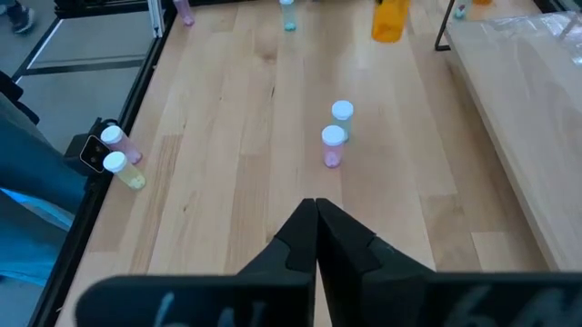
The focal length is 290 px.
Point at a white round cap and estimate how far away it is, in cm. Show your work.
Location: (332, 133)
Opposite edges: (322, 135), (345, 135)
Apparent size = 345 - 322 = 23 px
Actual size: about 2.7 cm
Distance from the camera = focal length * actual size / apparent size = 290 * 2.7 / 23 = 34.0 cm
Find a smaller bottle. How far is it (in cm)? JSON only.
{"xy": [118, 164], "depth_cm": 36.5}
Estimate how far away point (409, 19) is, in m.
0.554
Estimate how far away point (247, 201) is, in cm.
38.4
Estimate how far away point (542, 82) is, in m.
0.379
